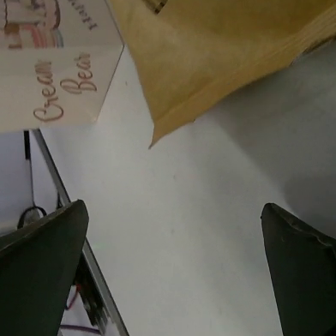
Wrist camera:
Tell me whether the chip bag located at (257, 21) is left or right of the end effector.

right

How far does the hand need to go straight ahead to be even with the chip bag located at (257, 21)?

1.0 inches

